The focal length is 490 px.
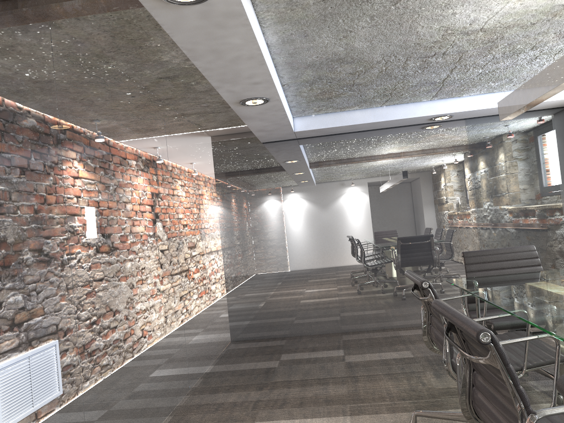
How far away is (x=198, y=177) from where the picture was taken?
4.46 m

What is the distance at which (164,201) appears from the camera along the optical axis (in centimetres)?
346

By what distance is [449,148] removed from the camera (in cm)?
489

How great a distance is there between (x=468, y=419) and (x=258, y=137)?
3552 millimetres

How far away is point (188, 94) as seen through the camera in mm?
3536

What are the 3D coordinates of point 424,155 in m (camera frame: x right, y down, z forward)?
(1.44, -0.56, 4.91)

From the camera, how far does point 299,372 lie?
12.3ft

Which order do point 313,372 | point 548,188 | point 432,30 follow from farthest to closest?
point 548,188
point 313,372
point 432,30

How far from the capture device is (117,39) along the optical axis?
8.08 ft

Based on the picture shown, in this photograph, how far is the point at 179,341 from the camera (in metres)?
3.46

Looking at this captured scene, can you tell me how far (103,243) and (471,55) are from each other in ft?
8.68

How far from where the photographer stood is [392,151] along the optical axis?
16.2ft

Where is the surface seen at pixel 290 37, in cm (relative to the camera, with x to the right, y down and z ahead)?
(5, -95, 267)

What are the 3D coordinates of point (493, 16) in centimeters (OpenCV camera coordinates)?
(116, -106, 267)

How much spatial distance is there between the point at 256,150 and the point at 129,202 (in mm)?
2390

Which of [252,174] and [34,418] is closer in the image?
[34,418]

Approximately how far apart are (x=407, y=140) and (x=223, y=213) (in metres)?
2.03

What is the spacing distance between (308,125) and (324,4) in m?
2.32

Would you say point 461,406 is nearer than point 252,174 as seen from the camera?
Yes

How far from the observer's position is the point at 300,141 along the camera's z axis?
5.04 metres

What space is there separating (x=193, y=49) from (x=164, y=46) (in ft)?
1.20

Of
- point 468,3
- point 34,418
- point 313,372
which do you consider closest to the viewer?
point 34,418

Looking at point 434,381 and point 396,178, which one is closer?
point 434,381
